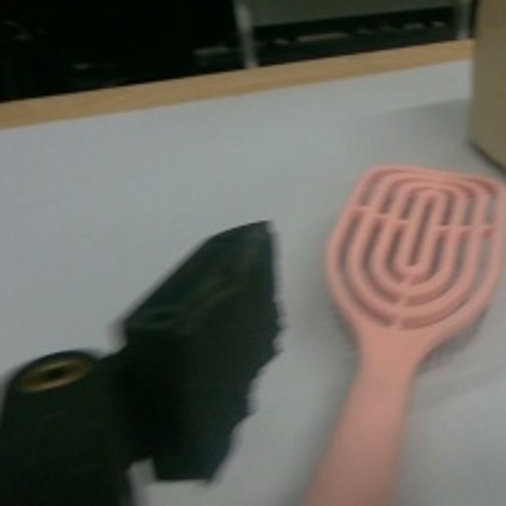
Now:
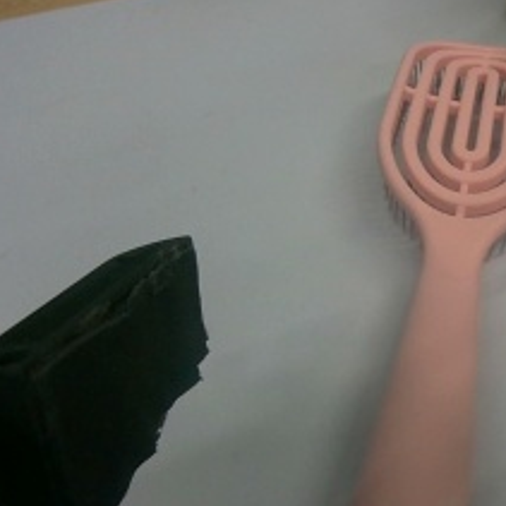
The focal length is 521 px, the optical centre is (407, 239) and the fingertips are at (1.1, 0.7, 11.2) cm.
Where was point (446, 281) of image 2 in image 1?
[377, 388]
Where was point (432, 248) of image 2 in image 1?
[368, 356]
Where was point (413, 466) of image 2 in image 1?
out of view
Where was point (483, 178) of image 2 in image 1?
[421, 292]
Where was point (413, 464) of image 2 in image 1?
out of view
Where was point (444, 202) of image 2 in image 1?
[383, 314]
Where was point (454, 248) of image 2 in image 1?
[388, 357]
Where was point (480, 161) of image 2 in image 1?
[420, 276]
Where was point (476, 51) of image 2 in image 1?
[428, 175]
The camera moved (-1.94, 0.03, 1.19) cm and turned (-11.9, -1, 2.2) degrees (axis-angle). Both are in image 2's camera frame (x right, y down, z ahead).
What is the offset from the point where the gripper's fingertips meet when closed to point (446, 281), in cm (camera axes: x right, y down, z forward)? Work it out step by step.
Match in image 1: (377, 388)
Lens distortion: small
Corrected for the turn = (377, 388) rotated by (11.9, 1, -2.2) degrees = (391, 277)
Parallax in x = 391 − 446 = -55 px
Pixels from centre = 391 − 407 = -16 px
Depth = (focal length × move right − pixels from centre × move ahead) / parallax = (521 × (-1.94) − (-16) × 1.19) / (-55) = (-1010.74 − (-19.04)) / (-55) = -991.7 / (-55) = 18.0 cm
Right of the camera = (x − centre x) × depth / focal length = (446 − 407) × 18.0 / 521 = 1.3 cm
Down from the camera = (y − centre y) × depth / focal length = (281 − 239) × 18.0 / 521 = 1.5 cm
From the fingertips = (right, down, depth) − fingertips = (1.3, 1.5, 18.0) − (1.1, 0.7, 11.2) = (0.2, 0.8, 6.8) cm
Is that point where the fingertips would close? no
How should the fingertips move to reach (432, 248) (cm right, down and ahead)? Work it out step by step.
Match in image 1: (368, 356)
Lens distortion: small
Corrected for the turn = (368, 356) rotated by (11.9, 1, -2.2) degrees = (380, 247)
Parallax in x = 380 − 432 = -52 px
Pixels from centre = 380 − 407 = -27 px
Depth = (focal length × move right − pixels from centre × move ahead) / parallax = (521 × (-1.94) − (-27) × 1.19) / (-52) = (-1010.74 − (-32.13)) / (-52) = -978.61 / (-52) = 18.8 cm
Right of the camera = (x − centre x) × depth / focal length = (432 − 407) × 18.8 / 521 = 0.9 cm
Down from the camera = (y − centre y) × depth / focal length = (248 − 239) × 18.8 / 521 = 0.3 cm
From the fingertips = (right, down, depth) − fingertips = (0.9, 0.3, 18.8) − (1.1, 0.7, 11.2) = (-0.2, -0.4, 7.6) cm
Is that point where the fingertips would close? no
